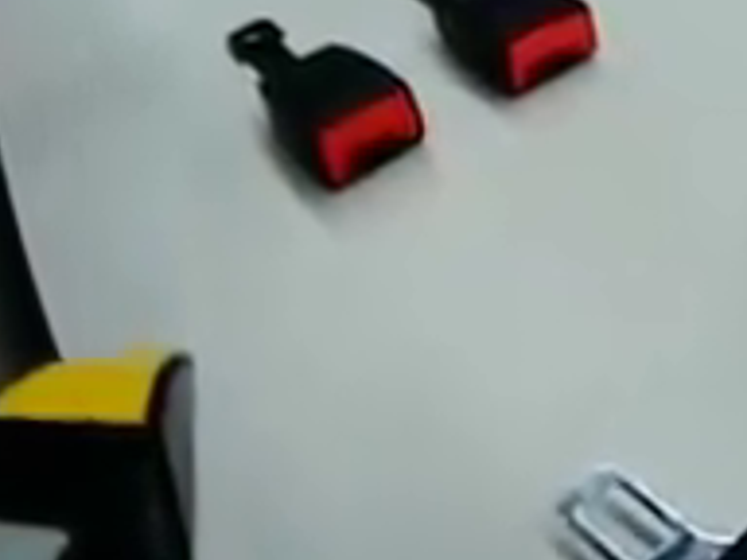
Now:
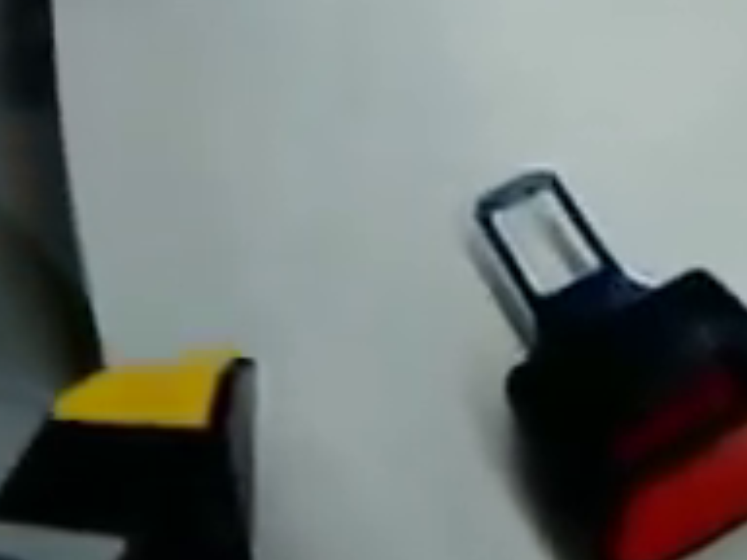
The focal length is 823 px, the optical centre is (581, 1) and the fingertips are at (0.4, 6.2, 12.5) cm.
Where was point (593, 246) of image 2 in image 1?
[666, 522]
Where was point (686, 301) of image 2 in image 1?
out of view
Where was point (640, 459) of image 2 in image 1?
out of view
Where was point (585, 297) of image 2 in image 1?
out of view
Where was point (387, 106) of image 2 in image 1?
[438, 433]
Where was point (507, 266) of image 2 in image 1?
[599, 553]
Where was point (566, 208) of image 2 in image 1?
[634, 496]
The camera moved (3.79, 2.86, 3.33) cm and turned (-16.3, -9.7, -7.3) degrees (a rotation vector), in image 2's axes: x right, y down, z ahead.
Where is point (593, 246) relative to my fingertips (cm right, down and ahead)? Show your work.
Match in image 1: (666, 522)
Lens distortion: large, but it has little effect on this depth
With the camera's turn undone = (666, 522) rotated by (16.3, 9.7, 7.3) degrees = (744, 260)
Shift in x = 744 - 593 = 151 px
Pixels from centre = 744 - 581 = 163 px
Depth = (focal length * move right - pixels from centre * move ahead) / shift = (823 * 3.79 - 163 * 3.33) / 151 = (3119.17 - 542.79) / 151 = 2576.38 / 151 = 17.1 cm
Right of the camera: about 0.2 cm
Down from the camera: about 5.3 cm
Offset = (right, down, depth) - fingertips = (0.2, 5.3, 17.1) - (0.4, 6.2, 12.5) = (-0.2, -0.9, 4.6) cm
If I closed now, would that point be between the fingertips? no
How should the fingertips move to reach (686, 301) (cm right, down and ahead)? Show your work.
Match in image 1: out of view, so can't triangulate
Estimated depth: about 13.9 cm
Right of the camera: about 1.9 cm
Down from the camera: about 5.4 cm
Offset = (right, down, depth) - fingertips = (1.9, 5.4, 13.9) - (0.4, 6.2, 12.5) = (1.5, -0.8, 1.4) cm
If I closed now, would that point be between the fingertips? maybe
